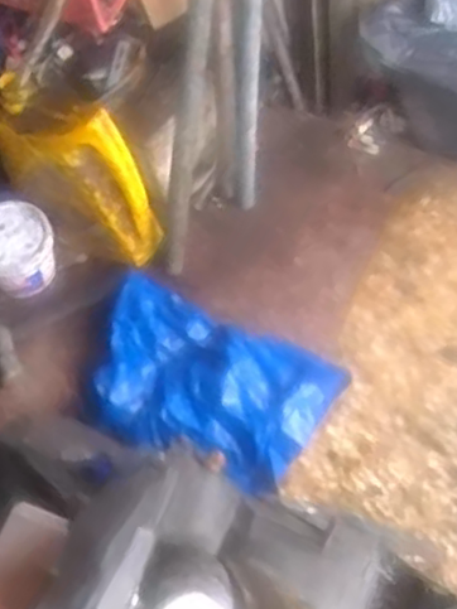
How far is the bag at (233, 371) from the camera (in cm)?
116.6
